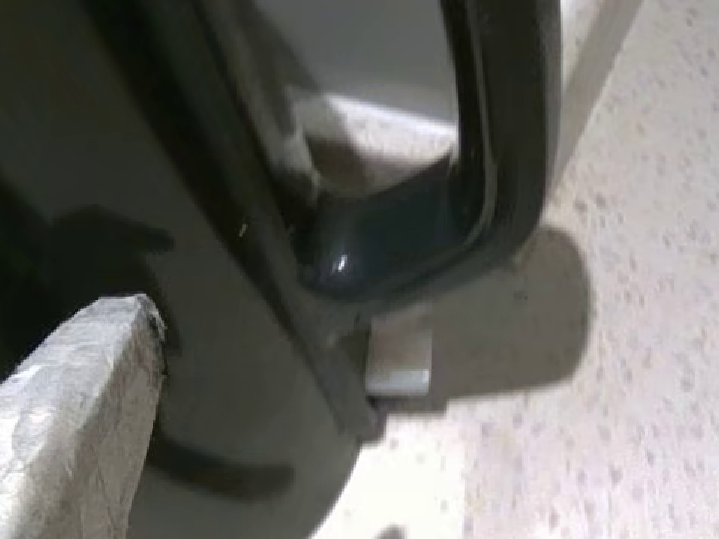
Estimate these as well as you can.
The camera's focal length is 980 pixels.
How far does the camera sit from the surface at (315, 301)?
8.8 inches

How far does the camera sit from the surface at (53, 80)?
5.9 inches

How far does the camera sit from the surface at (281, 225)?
8.2 inches

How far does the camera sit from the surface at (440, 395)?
11.5 inches

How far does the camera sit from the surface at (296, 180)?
8.3 inches

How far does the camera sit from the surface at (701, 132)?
13.1 inches

